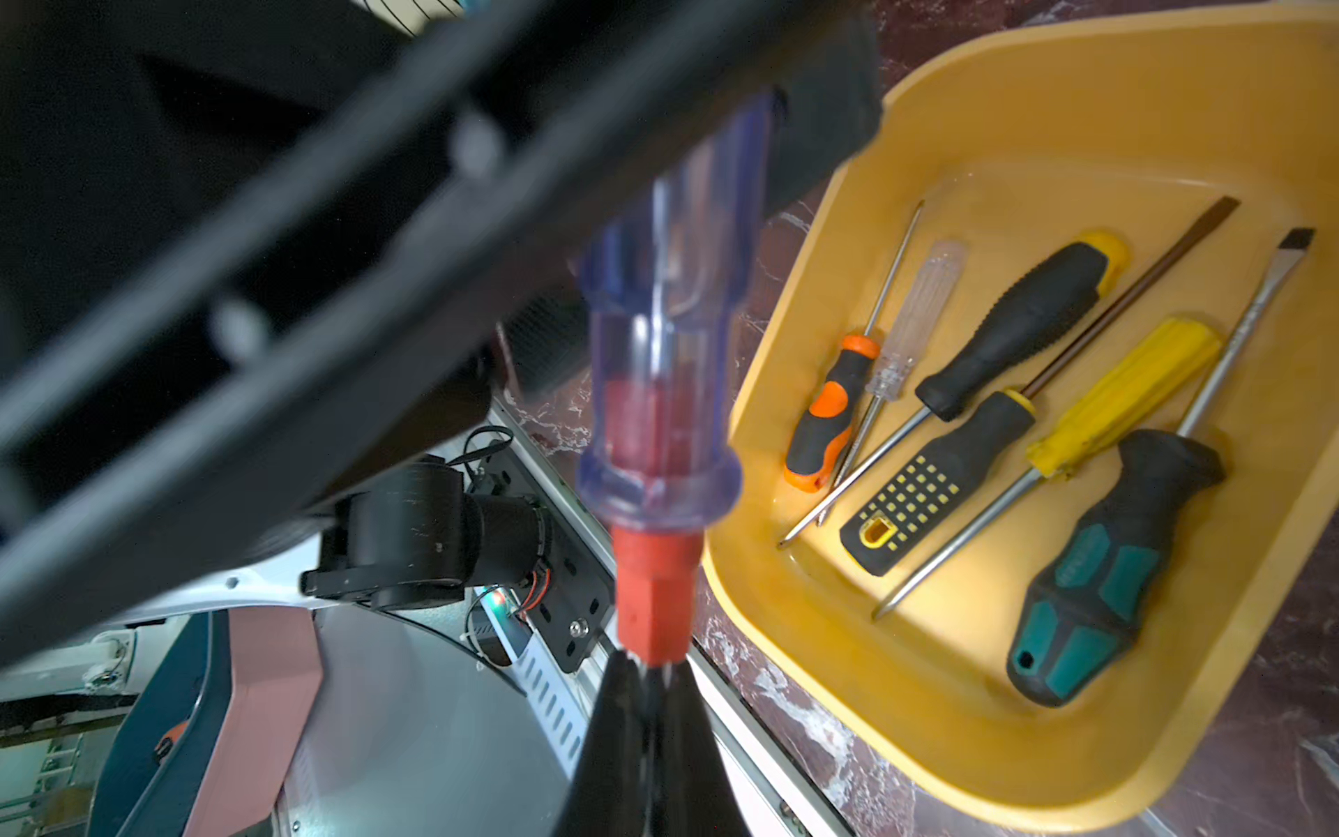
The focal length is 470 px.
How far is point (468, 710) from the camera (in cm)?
39.8
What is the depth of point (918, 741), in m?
0.165
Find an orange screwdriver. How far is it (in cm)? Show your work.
Location: (820, 437)
Edge pixels: (797, 488), (916, 225)
Size in pixels = sqrt((916 - 797)^2 + (488 - 225)^2) = 289 px
Physical size: about 14.2 cm
Distance = focal length * physical size / size in pixels = 470 * 14.2 / 289 = 23.1 cm
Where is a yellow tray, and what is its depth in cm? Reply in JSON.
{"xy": [1053, 132], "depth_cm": 19.9}
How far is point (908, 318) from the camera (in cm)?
22.9
